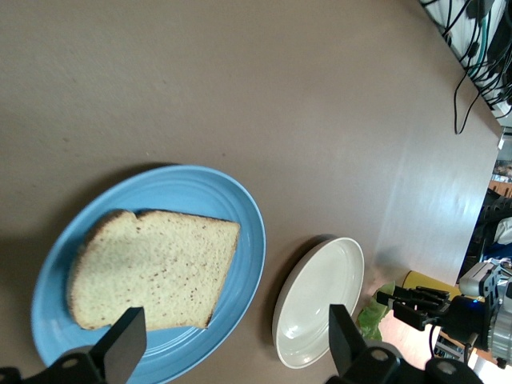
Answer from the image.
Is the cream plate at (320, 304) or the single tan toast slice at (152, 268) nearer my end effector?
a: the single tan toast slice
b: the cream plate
a
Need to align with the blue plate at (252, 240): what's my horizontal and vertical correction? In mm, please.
4 millimetres to the right / 1 millimetre up
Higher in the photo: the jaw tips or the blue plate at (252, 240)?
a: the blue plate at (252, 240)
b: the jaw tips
a
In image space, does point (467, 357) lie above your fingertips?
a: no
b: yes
a
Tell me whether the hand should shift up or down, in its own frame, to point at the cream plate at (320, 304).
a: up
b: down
b
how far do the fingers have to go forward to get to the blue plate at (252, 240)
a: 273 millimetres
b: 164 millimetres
b
